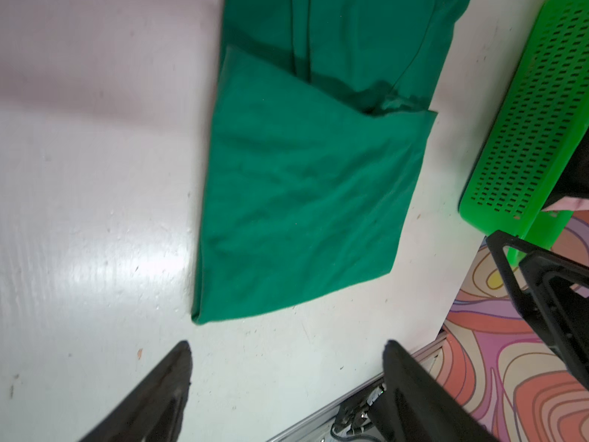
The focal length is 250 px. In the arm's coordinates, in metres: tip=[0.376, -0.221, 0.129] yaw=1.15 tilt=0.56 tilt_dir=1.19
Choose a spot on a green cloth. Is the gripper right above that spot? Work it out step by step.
Green cloth: at (330, 62)
Spot straight below the gripper: (202, 234)
Error right in the image ~ 0.108 m
Error up in the image ~ 0.102 m
Image right, in the arm's axes = (cos(yaw), sin(yaw)) = (cos(1.15), sin(1.15)) = (0.408, 0.913)
Image up, in the arm's axes = (-sin(yaw), cos(yaw)) = (-0.913, 0.408)
Move = error right * image right + error up * image up = 0.108 * (0.408, 0.913) + 0.102 * (-0.913, 0.408) = (-0.049, 0.140) m
New position = tip + move = (0.376, -0.221) + (-0.049, 0.140) = (0.327, -0.081) m
Distance to move = sqrt((-0.049)**2 + 0.140**2) = 0.148 m
Lined up (within 0.02 m)? 0.148 >= 0.02, so no
